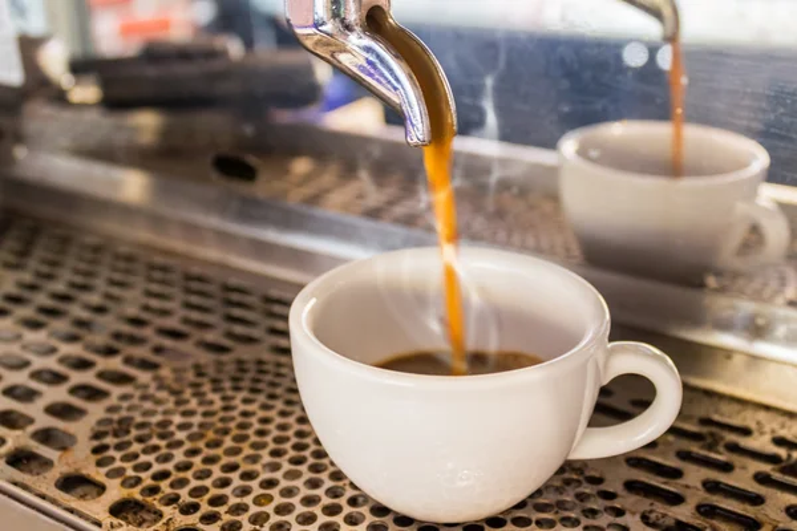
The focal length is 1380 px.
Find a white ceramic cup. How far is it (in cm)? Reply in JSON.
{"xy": [465, 413], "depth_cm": 32.5}
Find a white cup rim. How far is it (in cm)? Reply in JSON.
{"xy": [442, 381], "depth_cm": 32.4}
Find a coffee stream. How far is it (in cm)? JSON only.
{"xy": [436, 173], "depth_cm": 36.5}
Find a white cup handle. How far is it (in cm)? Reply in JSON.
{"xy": [648, 417], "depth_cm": 35.4}
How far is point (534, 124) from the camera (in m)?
0.45
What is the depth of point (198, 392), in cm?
41.5
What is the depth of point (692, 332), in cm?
40.9
